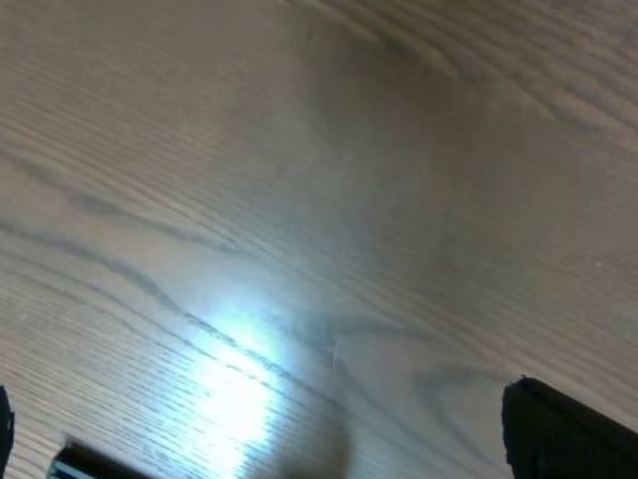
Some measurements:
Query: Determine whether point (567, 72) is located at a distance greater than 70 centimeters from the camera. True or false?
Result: false
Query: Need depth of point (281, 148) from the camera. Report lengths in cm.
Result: 35.8
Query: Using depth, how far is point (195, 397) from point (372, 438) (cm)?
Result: 14.0
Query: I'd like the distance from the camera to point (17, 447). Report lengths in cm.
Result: 37.1
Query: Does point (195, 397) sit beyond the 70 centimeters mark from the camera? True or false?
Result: false
